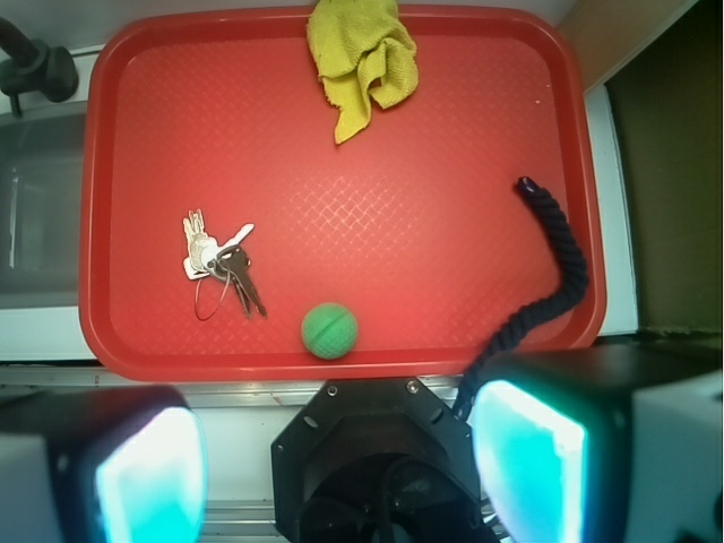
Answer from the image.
The yellow cloth at <362, 58> closer than 50 centimeters to the lens? Reply YES or NO. YES.
Need depth of the spot at <188, 175> from the camera. About 33.4 centimeters from the camera.
Give me the range from the camera to the tray at <453, 170>. The depth is 33.7 centimeters.
Estimate how far from the lens the spot at <380, 330> is. About 32.3 centimeters.
The spot at <275, 256> is how far from the camera? It's roughly 32.8 centimeters from the lens.
Could you tell me how far apart the spot at <282, 348> and the tray at <453, 170> really are? Just about 22.1 centimeters.
Camera-to-spot at <282, 348> range? About 32.1 centimeters from the camera.
If I'm looking through this camera, how far away is the spot at <397, 117>? 34.0 centimeters.
